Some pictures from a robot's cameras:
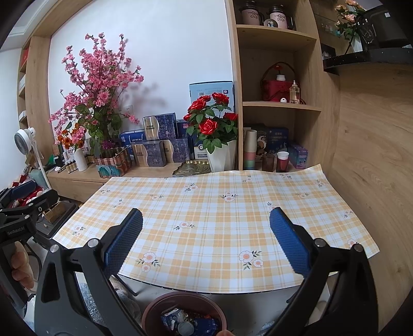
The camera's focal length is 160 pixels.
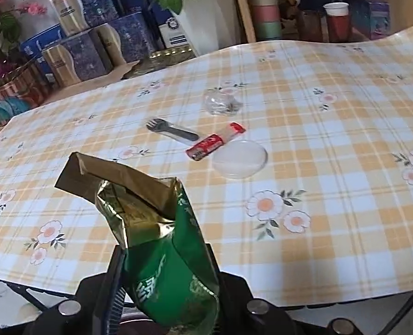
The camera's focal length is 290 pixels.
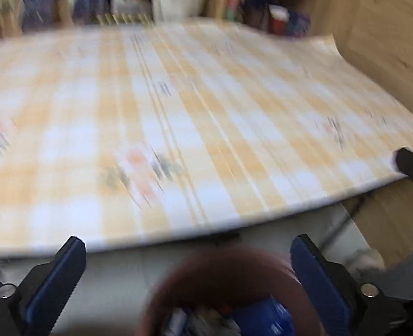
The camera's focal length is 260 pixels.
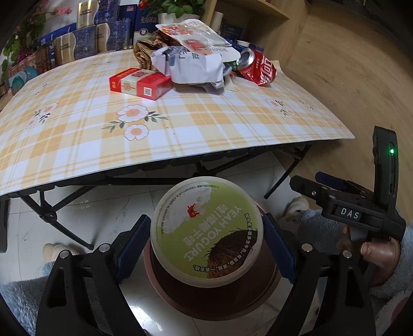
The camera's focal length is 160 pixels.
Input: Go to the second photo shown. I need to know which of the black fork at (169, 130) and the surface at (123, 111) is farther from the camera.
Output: surface at (123, 111)
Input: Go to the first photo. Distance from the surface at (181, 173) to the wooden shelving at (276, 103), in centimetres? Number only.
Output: 62.0
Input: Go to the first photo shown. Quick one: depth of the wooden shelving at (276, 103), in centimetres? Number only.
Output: 62.2
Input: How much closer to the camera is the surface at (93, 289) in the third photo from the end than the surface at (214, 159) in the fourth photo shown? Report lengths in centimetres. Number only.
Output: 8.3
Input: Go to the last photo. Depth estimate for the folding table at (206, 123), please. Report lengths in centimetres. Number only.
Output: 18.1
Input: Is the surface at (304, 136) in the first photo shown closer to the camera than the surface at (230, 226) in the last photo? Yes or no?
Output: No.
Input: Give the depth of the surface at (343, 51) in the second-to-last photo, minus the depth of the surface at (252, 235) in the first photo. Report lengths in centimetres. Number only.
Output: 38.1
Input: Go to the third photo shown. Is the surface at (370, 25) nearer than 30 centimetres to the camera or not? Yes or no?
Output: No.
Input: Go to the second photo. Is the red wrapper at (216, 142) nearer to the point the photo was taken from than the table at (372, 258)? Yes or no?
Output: No.
